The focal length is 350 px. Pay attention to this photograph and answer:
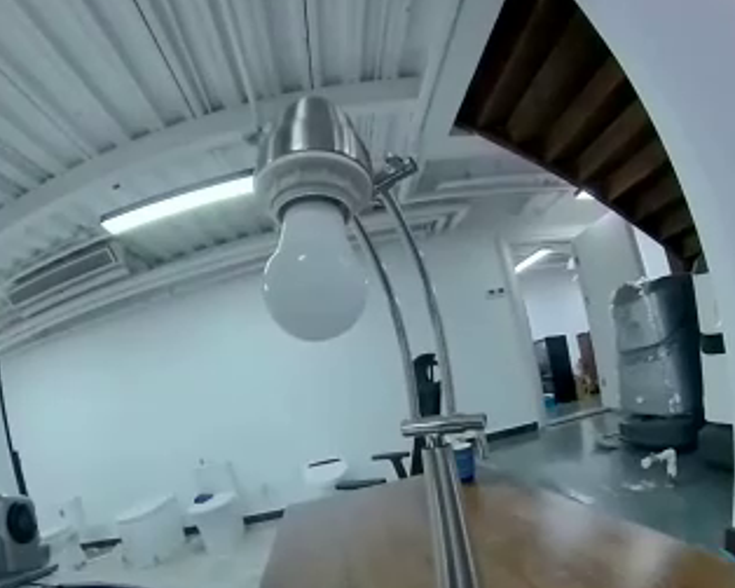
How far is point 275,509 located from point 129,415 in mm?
1699

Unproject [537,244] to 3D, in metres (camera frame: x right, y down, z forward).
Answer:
(1.936, -0.637, 4.057)

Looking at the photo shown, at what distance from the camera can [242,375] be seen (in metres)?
3.08

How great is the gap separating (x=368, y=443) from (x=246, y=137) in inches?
101.53

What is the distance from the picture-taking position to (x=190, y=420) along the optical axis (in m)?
2.90

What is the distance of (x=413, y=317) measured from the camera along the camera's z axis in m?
3.44

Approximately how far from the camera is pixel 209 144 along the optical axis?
81.07 inches

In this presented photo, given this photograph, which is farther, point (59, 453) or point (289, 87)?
point (59, 453)

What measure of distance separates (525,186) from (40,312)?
4.77 metres

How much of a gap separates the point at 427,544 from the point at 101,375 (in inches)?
144.47

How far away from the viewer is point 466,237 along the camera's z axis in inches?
149.69

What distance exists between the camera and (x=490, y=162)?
10.269 feet

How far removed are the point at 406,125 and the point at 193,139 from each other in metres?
1.43

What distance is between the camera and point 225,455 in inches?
111.53

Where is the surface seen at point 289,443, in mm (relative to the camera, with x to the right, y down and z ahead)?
(-717, 1328, 2933)

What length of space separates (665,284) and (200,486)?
381.0cm

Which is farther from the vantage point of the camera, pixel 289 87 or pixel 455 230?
pixel 455 230

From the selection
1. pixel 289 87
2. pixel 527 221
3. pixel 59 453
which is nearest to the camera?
pixel 289 87

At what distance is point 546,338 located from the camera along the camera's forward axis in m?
4.76

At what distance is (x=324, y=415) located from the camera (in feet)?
10.00

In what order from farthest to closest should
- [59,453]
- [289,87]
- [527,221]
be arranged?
[527,221] → [59,453] → [289,87]

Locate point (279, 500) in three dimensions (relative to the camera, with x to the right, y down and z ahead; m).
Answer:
(-0.811, 1.839, 2.762)

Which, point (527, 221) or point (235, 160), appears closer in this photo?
point (235, 160)
